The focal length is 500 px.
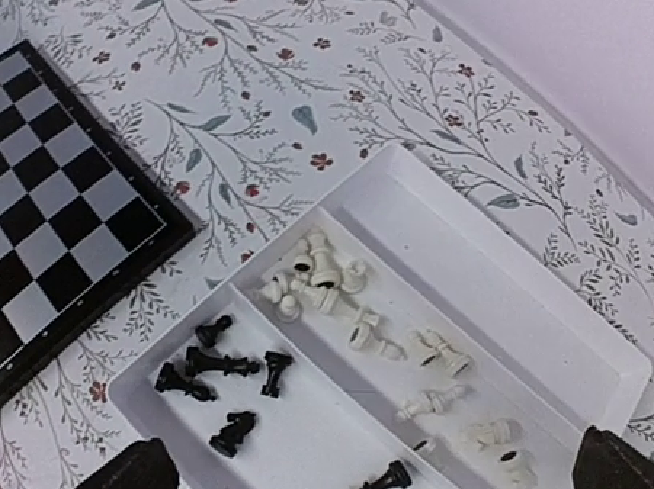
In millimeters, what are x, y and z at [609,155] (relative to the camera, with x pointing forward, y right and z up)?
(453, 294, 90)

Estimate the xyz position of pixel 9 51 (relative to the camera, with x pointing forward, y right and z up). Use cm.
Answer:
(38.2, -30.7, 17.7)

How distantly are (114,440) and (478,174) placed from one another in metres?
0.342

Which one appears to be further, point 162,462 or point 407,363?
point 407,363

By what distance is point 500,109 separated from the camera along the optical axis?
1.451 ft

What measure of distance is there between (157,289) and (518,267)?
256mm

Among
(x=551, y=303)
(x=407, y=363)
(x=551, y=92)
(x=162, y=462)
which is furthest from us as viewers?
(x=551, y=92)

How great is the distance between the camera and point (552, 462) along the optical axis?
0.296 m

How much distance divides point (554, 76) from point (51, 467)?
1.815 feet

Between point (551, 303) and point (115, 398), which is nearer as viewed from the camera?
point (115, 398)

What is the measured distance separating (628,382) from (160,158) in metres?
0.399

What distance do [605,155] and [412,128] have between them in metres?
0.222

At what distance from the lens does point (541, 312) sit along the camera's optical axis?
347mm

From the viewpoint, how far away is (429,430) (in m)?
0.300

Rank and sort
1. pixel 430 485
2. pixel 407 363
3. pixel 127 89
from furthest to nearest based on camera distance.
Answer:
1. pixel 127 89
2. pixel 407 363
3. pixel 430 485

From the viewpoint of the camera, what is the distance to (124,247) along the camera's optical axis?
315 mm

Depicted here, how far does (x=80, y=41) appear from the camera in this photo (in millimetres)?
416

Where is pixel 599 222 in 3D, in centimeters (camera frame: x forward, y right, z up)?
(39.8, 24.3, 1.7)

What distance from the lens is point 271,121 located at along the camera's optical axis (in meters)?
0.398

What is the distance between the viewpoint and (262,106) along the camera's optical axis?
1.327ft

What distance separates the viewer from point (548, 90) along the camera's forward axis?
472 millimetres

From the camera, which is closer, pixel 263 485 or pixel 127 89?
pixel 263 485

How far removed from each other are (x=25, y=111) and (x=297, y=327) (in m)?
0.287
